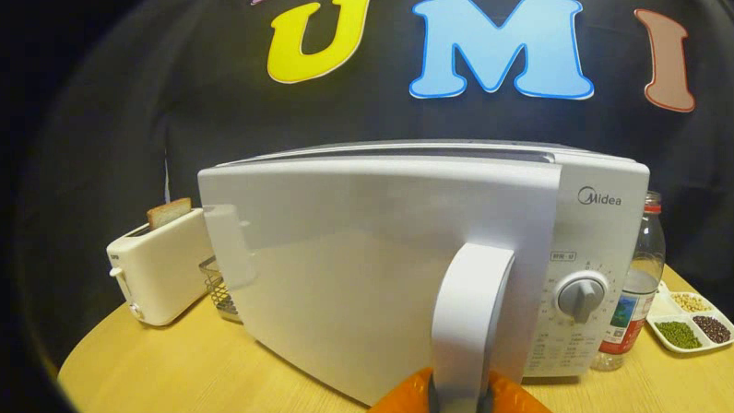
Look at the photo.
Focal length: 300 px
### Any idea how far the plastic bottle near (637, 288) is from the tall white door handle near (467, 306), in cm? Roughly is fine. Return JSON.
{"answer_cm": 21}

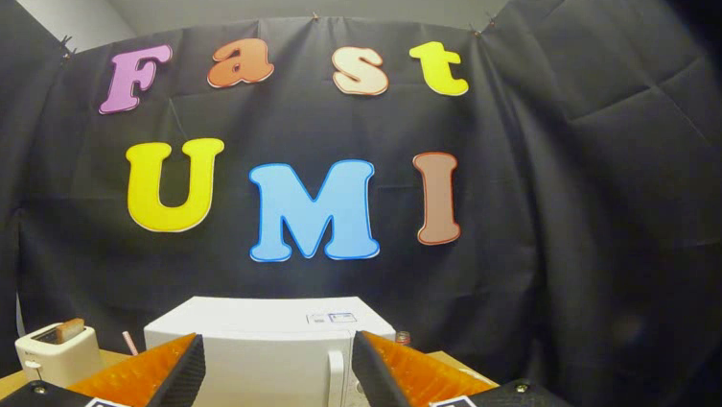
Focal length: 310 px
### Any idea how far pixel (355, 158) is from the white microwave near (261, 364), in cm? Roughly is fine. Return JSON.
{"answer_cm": 66}

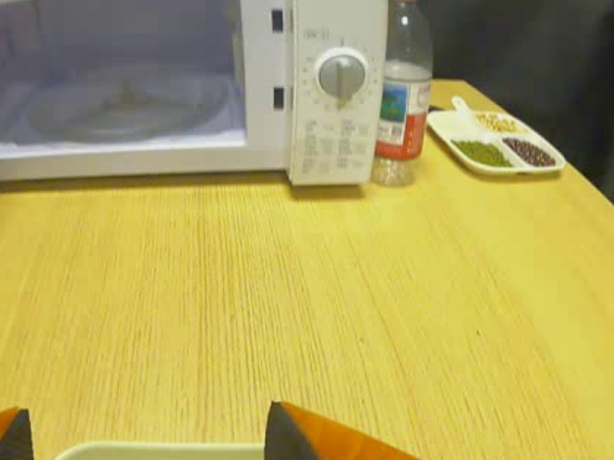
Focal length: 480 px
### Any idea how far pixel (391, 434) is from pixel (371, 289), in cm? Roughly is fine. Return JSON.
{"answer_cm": 13}

